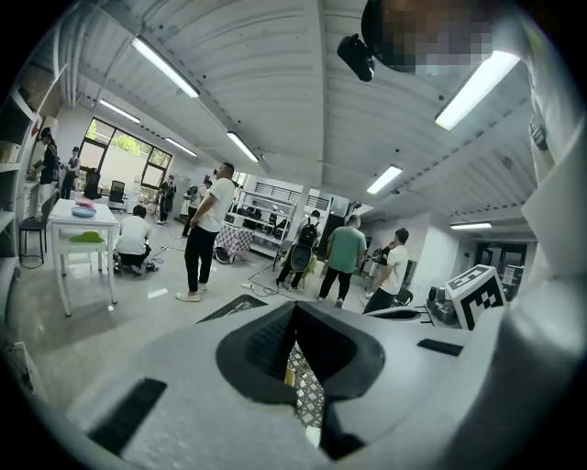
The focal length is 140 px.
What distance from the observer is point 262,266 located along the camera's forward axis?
332.7cm

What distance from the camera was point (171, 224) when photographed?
12.861 feet

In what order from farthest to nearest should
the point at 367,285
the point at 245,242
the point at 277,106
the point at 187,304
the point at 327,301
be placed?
the point at 367,285
the point at 245,242
the point at 327,301
the point at 277,106
the point at 187,304

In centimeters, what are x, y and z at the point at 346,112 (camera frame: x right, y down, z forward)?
(74.5, -170.4, 150.8)

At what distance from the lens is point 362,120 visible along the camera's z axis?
5.067 feet

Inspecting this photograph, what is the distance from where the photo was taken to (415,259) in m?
3.137

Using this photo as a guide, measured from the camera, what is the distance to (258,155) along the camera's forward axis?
11.850 feet

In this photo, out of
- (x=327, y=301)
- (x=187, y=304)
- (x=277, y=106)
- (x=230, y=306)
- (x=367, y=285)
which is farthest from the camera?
(x=367, y=285)

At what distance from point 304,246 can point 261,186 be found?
166.58 inches

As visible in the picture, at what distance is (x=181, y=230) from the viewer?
12.321 feet

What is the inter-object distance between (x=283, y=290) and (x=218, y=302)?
1.210m

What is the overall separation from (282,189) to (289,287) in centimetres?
416.0

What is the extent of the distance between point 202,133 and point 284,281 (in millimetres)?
4407

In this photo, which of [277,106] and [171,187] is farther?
[171,187]

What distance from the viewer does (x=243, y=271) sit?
271.5 centimetres

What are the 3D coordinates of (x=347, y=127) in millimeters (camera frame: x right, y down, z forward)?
(849, -1678, 1786)

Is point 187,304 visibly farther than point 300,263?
No

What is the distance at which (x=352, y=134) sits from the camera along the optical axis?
6.229ft

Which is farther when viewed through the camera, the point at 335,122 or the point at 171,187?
the point at 171,187

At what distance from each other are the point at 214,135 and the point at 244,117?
1.473 meters

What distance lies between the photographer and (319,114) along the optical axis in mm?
1517

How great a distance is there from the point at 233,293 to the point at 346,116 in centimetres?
306.2

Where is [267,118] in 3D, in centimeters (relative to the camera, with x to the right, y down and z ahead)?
(-47.7, -211.4, 210.2)
